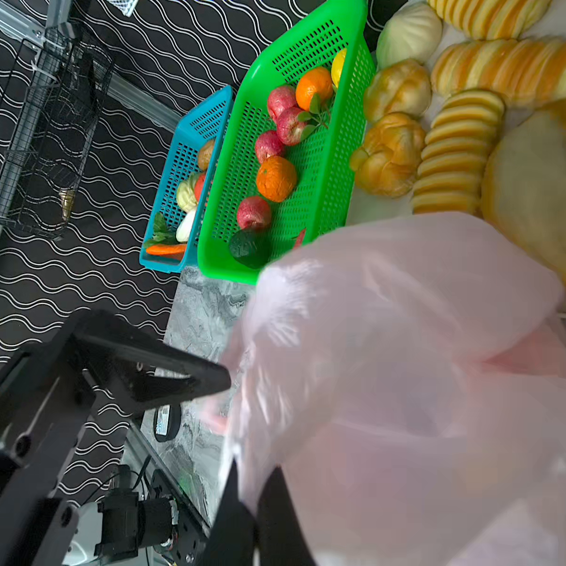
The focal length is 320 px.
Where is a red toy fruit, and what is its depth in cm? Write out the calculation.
Position in the image: (253, 213)
Endpoints: (237, 213), (271, 213)
Span in the image = 271 - 237 = 34 px
Actual span ≈ 5.8 cm
Distance from the camera = focal length · actual span / span in the image = 320 · 5.8 / 34 = 54.6 cm
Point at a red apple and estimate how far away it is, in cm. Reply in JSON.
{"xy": [281, 99], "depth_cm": 53.5}
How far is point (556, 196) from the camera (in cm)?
21.9
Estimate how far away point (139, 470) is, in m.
0.709
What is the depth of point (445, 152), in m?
0.310
